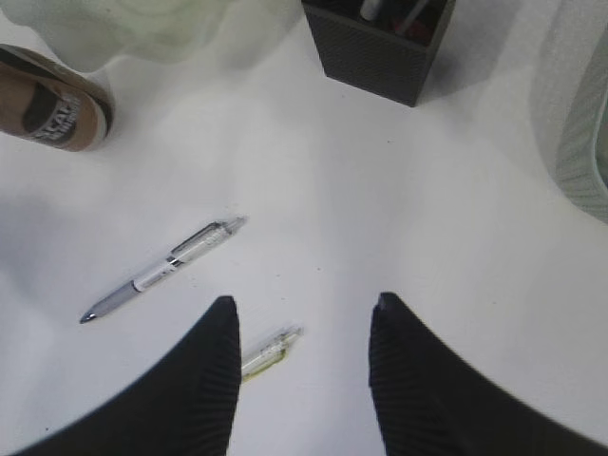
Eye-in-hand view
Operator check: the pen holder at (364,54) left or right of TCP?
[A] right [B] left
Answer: [A]
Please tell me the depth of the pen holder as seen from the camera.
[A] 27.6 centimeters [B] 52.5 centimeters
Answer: [A]
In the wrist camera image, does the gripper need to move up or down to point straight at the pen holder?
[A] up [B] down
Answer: [A]
